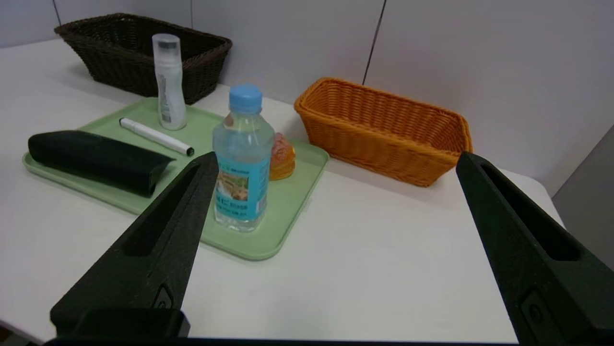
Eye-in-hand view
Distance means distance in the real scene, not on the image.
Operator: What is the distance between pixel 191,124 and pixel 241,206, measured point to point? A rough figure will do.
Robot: 284 mm
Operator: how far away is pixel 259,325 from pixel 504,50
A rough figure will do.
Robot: Looks like 564 mm.
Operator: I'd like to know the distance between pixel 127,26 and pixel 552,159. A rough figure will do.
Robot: They're about 942 mm apart.
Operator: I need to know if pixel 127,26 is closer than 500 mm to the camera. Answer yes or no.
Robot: No.
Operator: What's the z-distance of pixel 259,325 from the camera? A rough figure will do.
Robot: I'd estimate 300 mm.
